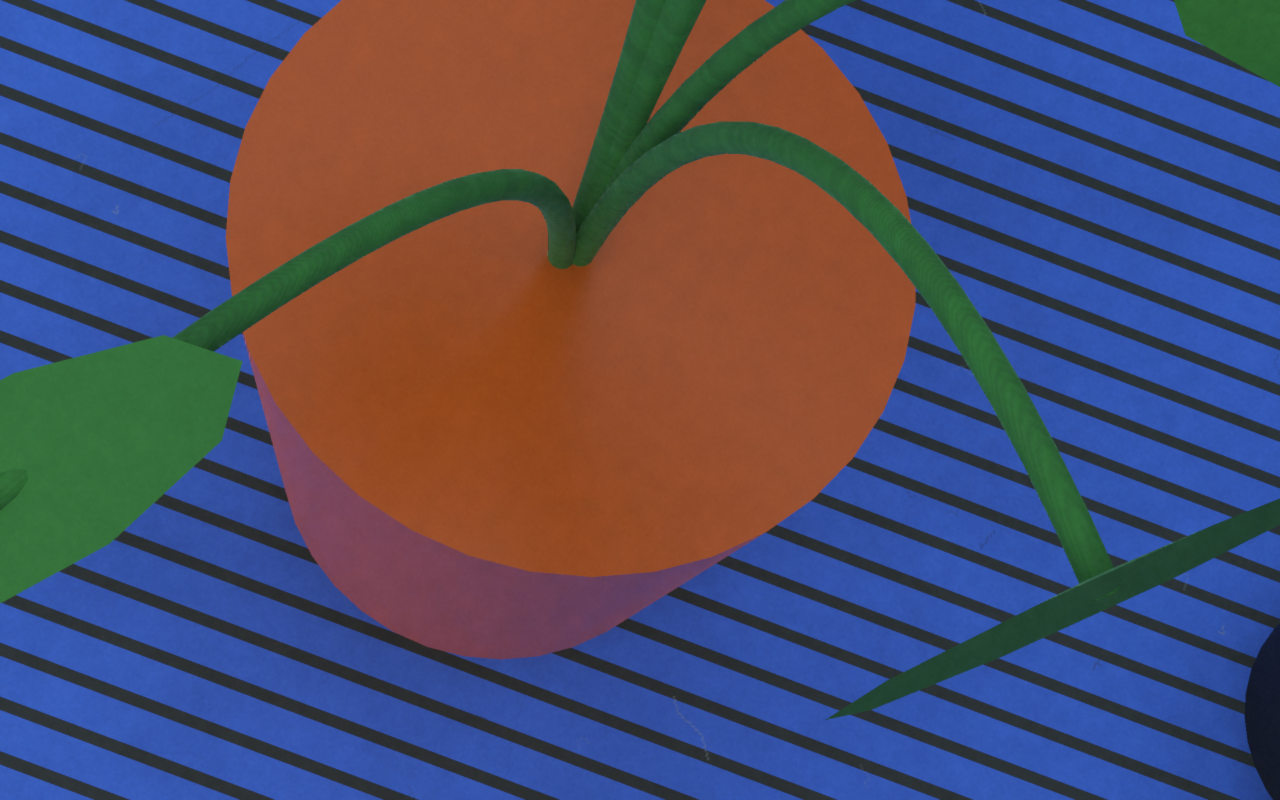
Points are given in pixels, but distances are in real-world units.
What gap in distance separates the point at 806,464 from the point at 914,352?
0.364 feet

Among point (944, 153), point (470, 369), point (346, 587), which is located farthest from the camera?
point (944, 153)

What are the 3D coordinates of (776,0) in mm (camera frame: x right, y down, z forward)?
(24, -69, 654)

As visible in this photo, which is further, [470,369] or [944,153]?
[944,153]

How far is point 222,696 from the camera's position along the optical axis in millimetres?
594

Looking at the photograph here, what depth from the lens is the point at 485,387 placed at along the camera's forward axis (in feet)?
1.718

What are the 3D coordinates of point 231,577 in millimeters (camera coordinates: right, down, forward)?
(-65, 28, 601)

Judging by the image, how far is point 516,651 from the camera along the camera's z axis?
595 millimetres

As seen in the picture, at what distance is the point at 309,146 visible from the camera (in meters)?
0.532

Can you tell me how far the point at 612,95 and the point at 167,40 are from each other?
0.526ft

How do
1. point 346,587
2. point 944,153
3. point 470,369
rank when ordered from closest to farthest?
1. point 470,369
2. point 346,587
3. point 944,153

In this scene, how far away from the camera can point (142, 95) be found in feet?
2.059

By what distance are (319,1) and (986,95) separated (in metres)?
0.116

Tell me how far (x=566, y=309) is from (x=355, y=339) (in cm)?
3.0

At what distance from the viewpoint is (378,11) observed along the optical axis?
0.541m

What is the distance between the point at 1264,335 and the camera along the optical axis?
0.647 m

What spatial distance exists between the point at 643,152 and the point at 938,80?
168mm

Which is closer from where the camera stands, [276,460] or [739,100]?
[739,100]

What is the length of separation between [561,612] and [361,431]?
51mm

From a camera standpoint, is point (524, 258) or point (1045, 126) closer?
point (524, 258)

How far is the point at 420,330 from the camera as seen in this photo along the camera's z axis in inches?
20.67

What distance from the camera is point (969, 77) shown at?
65.5 cm

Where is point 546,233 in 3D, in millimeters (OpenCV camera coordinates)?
(-13, -24, 533)
